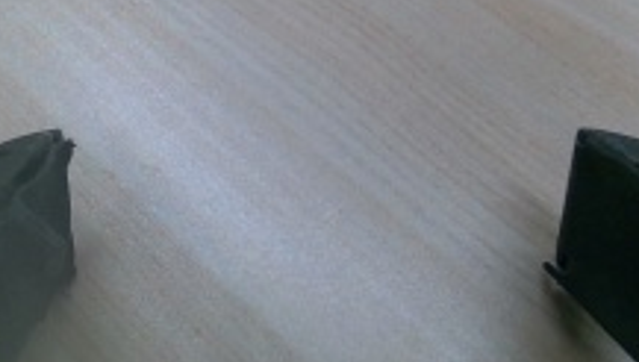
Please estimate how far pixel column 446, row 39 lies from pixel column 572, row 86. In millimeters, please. 25 mm
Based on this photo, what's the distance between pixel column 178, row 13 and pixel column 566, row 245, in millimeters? 81 mm
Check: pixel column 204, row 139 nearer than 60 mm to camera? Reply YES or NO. NO
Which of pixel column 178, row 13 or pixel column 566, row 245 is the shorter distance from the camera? pixel column 566, row 245
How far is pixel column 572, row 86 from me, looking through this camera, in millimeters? 123 mm
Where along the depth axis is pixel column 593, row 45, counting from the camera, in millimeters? 127 mm
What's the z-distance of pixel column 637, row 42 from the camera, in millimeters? 128 mm
